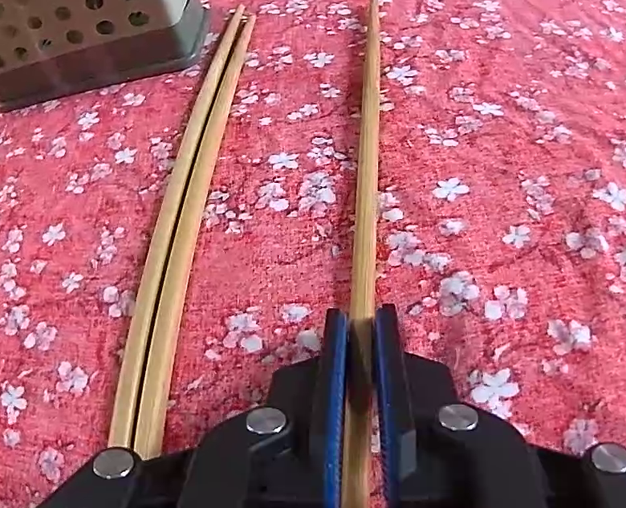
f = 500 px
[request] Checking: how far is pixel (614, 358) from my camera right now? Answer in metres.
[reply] 0.114
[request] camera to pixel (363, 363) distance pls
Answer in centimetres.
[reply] 12.4
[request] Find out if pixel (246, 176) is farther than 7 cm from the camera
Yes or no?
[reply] yes
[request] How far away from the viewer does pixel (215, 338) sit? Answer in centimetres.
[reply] 14.1
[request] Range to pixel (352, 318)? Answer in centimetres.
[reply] 13.2
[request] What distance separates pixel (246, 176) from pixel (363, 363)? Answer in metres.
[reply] 0.082
